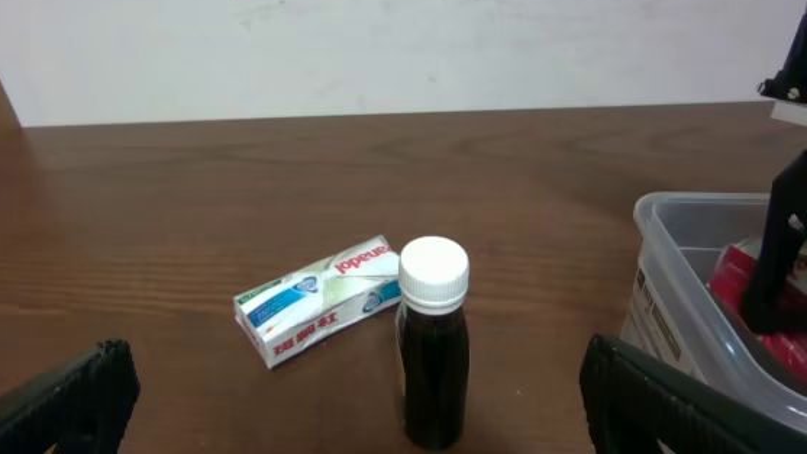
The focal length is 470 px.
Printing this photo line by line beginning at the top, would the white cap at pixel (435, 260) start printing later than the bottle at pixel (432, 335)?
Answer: no
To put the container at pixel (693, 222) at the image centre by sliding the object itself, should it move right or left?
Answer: left
